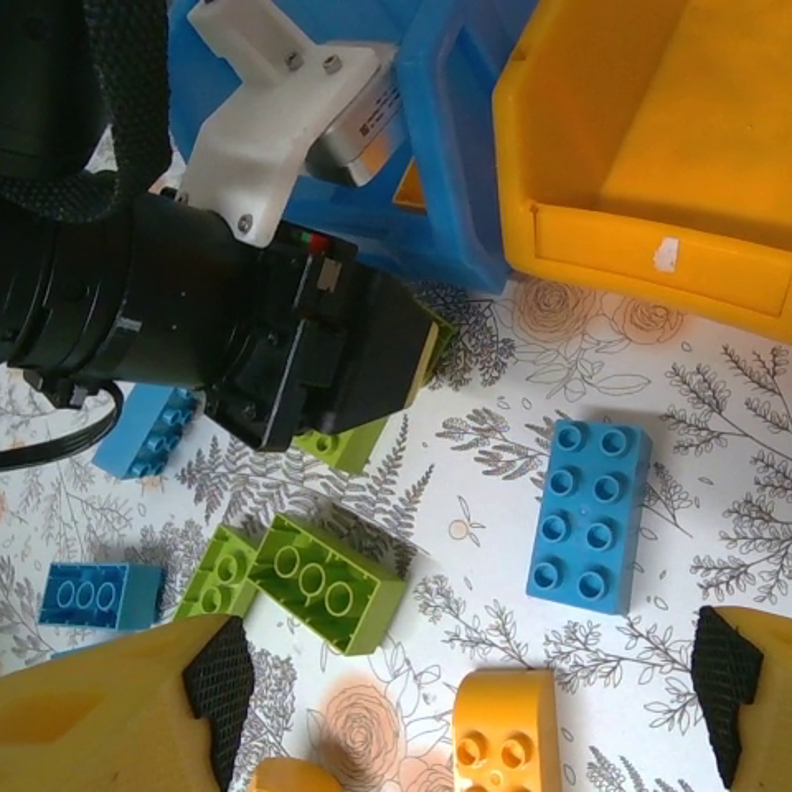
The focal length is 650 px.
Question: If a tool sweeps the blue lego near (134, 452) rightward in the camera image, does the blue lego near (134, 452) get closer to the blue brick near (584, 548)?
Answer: Yes.

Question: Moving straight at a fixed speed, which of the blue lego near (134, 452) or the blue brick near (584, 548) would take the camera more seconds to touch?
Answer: The blue lego.

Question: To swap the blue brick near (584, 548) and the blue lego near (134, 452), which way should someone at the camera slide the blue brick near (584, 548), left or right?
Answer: Left.

